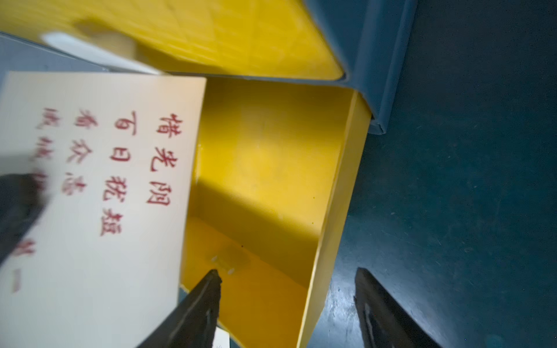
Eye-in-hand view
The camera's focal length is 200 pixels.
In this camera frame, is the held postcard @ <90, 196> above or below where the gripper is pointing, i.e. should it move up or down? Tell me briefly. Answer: Go up to aim at the held postcard @ <90, 196>.
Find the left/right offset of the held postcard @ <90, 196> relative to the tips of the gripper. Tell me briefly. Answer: Roughly 91 mm to the left for the held postcard @ <90, 196>.
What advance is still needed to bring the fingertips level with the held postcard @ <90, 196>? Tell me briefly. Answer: Around 14 mm to go.
